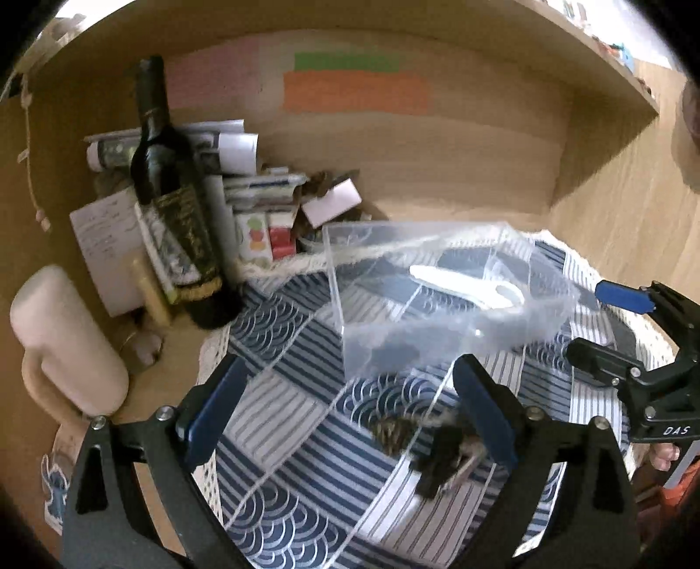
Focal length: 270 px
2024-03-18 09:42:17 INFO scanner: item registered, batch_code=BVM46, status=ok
Prompt: Can you measure the blue patterned cloth at (280, 394) to the dark wine bottle at (175, 206)? [inches]
Response: 7.3

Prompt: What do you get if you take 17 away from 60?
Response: 43

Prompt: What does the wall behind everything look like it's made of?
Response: It looks like light-coloured wood or a wood-grain panel.

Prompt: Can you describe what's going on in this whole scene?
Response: A wooden nook holds a table covered with a navy and white patchwork-style cloth with a lacy edge. A clear open container with a white object in it sits near the back, with a dark bottle, stacked papers and a pale jug off to the left. Black gripper jaws with blue pads reach in from the front, and another similar gripper is visible on the right.

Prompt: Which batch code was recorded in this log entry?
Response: BVM46

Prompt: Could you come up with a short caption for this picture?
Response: Dark robot grippers reach over a patterned cloth toward a clear plastic bin.

